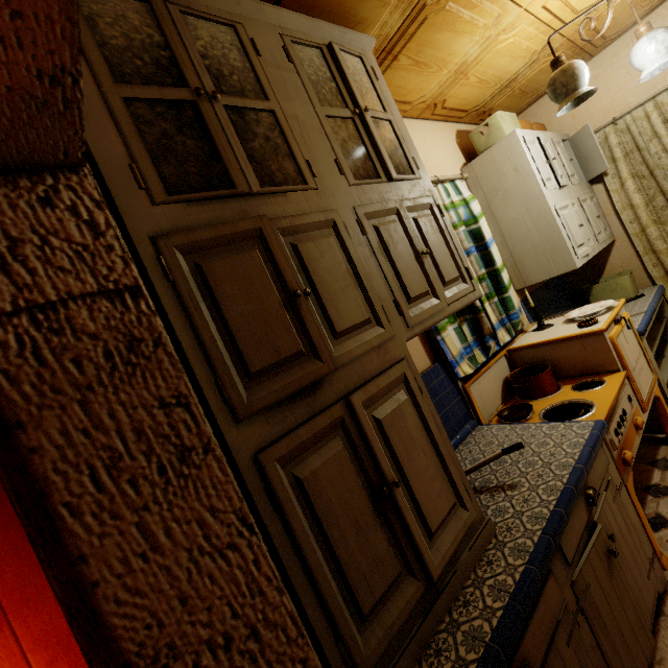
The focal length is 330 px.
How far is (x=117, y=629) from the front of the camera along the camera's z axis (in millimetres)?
452

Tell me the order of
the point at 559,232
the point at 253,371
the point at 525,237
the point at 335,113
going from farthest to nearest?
the point at 525,237, the point at 559,232, the point at 335,113, the point at 253,371

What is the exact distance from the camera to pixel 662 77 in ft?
8.91

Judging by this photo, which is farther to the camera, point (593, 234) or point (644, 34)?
point (593, 234)

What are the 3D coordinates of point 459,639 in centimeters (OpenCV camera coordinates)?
(33, 80, 88)

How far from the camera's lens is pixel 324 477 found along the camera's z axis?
2.81 feet

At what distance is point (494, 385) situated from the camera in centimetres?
221

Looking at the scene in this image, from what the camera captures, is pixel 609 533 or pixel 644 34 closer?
pixel 609 533

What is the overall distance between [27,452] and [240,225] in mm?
644

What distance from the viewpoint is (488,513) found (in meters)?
1.27

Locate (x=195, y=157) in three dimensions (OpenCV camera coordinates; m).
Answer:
(-0.37, -0.47, 0.89)

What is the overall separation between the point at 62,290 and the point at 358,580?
90 cm

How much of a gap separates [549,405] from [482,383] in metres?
0.37

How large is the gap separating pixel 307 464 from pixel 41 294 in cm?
64

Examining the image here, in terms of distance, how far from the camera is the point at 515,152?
8.18ft

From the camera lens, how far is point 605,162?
2.93 metres

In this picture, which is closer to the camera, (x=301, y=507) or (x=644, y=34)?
(x=301, y=507)

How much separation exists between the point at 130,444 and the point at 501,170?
9.85ft

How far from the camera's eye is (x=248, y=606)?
546mm

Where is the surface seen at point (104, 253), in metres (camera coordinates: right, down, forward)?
(-0.38, -0.13, 0.56)

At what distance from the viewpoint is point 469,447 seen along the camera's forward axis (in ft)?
5.91

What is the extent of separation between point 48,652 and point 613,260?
4.57 m

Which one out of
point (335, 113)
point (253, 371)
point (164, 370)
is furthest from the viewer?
point (335, 113)
